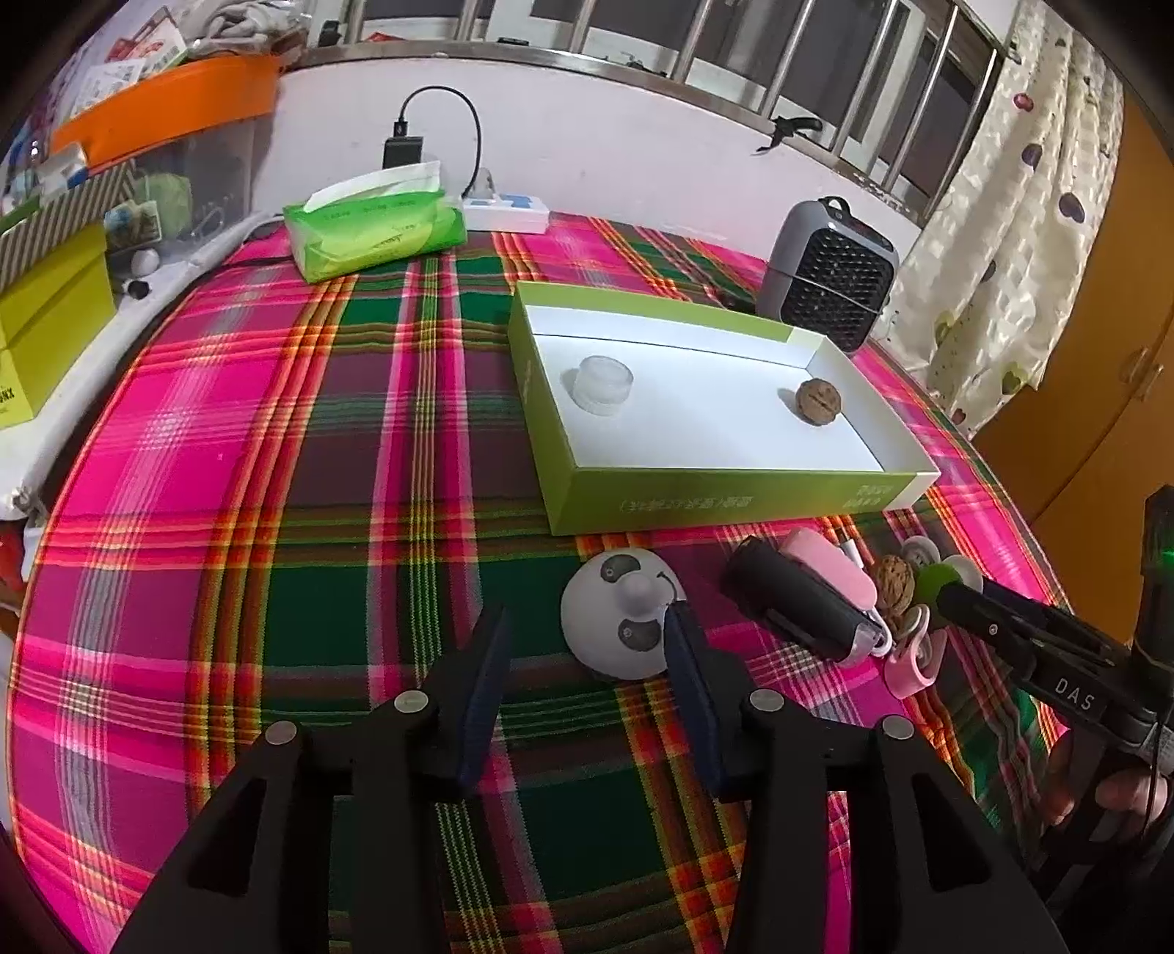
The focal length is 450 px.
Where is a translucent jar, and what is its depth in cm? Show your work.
Pixel: (604, 384)
Edges: (576, 375), (627, 396)
Size in pixels = √((627 − 576)² + (396 − 375)²) = 55 px
True size ≈ 2.6 cm
Distance = focal length × true size ÷ size in pixels = 450 × 2.6 ÷ 55 = 21.3 cm
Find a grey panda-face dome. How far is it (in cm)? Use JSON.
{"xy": [624, 616], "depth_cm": 13.2}
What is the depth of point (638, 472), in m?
0.148
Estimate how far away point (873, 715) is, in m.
0.144
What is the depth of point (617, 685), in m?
0.136
